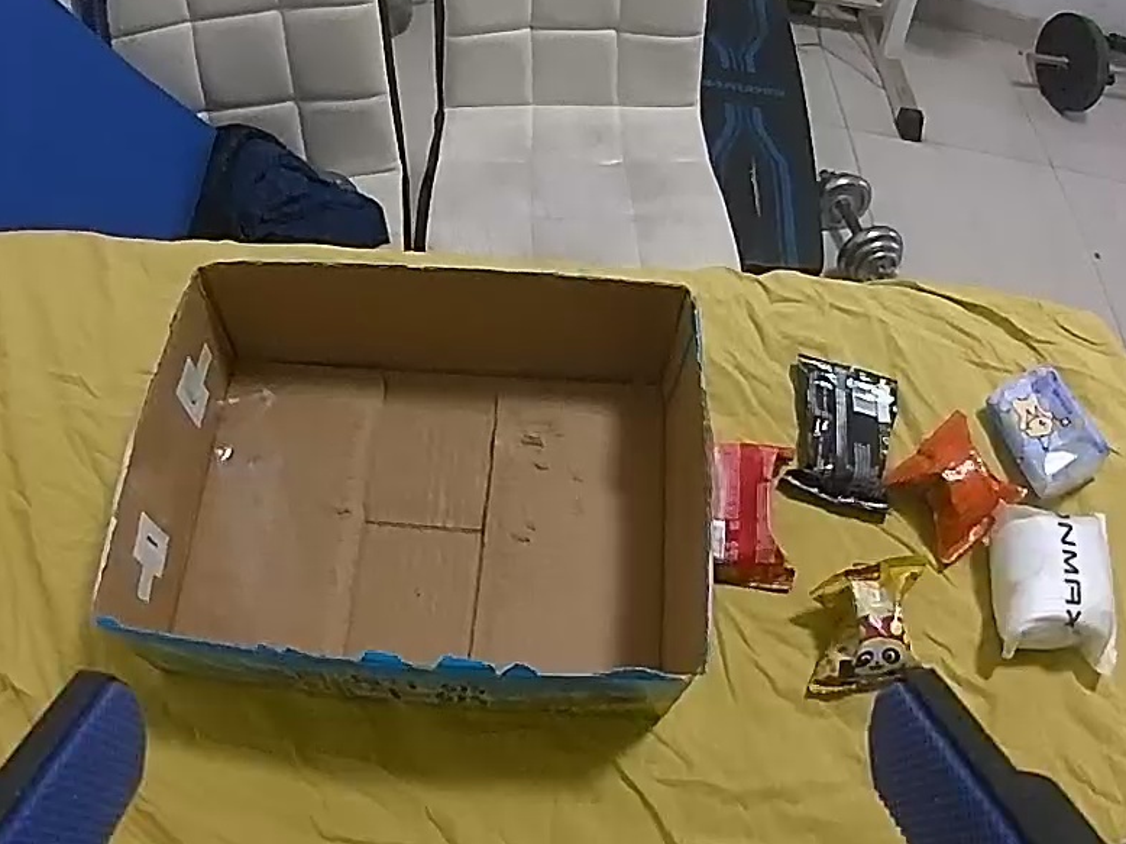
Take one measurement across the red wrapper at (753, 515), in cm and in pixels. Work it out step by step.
True size ≈ 10.1 cm
Edges: (753, 443), (753, 587)
Size in pixels = 587 - 443 = 144 px
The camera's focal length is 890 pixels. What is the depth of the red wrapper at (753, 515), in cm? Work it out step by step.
Distance from the camera = focal length × true size / size in pixels = 890 × 10.1 / 144 = 62.4 cm
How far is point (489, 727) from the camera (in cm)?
52.9
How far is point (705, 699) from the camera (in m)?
0.538
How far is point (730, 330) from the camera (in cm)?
69.2
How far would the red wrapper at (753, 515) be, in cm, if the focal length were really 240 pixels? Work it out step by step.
Distance from the camera = focal length × true size / size in pixels = 240 × 10.1 / 144 = 16.8 cm
